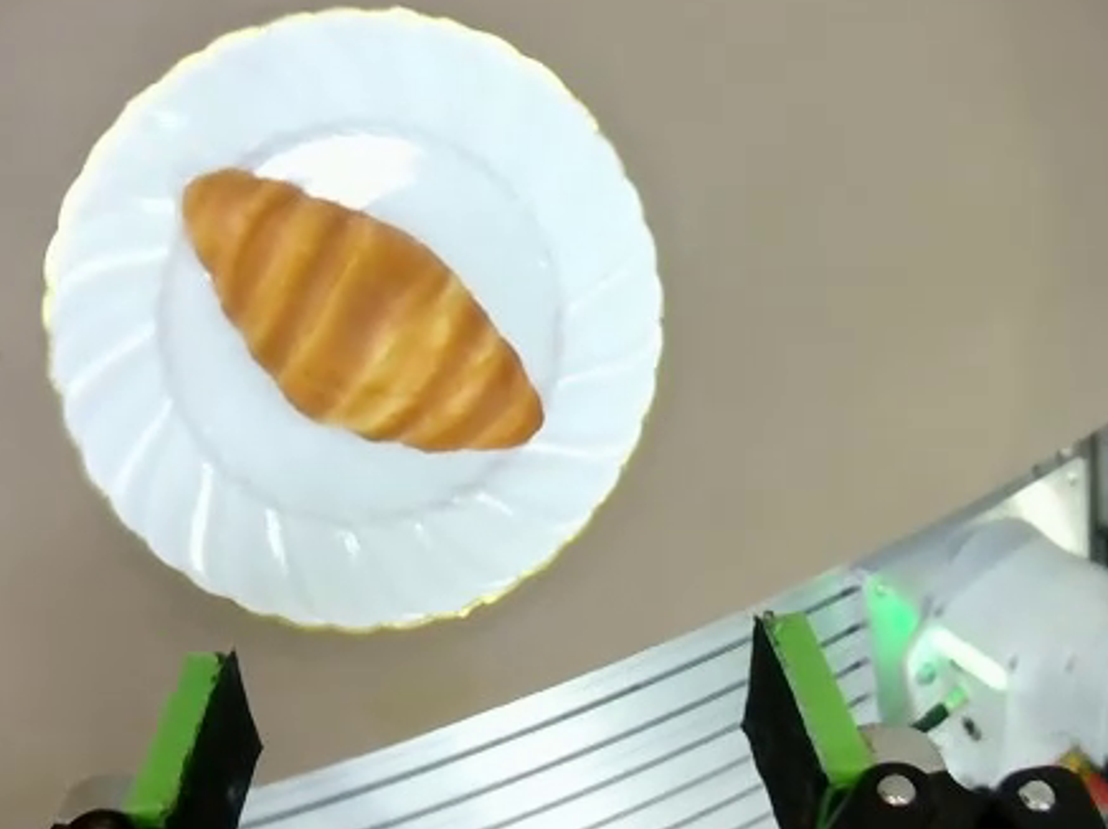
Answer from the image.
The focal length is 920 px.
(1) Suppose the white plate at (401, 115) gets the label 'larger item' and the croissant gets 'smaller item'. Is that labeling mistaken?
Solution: no
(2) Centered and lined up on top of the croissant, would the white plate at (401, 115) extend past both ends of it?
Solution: yes
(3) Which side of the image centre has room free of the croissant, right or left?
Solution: right
